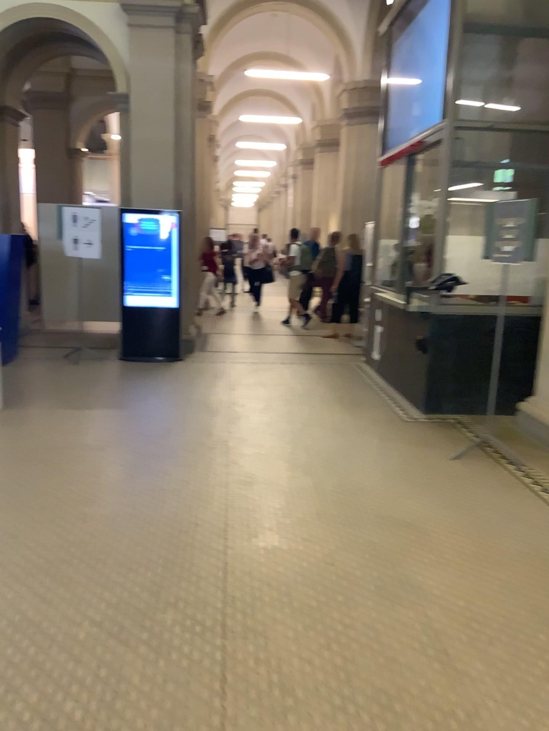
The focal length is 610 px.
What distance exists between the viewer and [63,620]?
2367 millimetres

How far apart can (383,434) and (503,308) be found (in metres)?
1.33

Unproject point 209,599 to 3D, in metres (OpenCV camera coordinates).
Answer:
(-0.27, 1.00, 2.53)

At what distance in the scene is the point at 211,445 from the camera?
4410mm

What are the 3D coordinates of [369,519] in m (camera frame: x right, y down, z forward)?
(0.52, 0.88, 3.32)

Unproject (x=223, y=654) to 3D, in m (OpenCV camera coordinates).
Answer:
(-0.18, 1.07, 2.20)

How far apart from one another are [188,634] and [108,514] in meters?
1.13

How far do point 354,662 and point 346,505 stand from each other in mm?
1332

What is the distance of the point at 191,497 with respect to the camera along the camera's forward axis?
3521 mm

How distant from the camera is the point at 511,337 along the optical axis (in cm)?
455

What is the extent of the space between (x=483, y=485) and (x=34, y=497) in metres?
2.69

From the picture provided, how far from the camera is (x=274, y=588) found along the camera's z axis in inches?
104

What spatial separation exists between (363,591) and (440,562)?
19.1 inches

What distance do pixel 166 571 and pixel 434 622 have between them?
1166 millimetres

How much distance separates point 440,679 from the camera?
212cm

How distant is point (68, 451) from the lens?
4.16 meters

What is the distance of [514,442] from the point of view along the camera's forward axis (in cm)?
461

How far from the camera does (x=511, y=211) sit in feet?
13.6
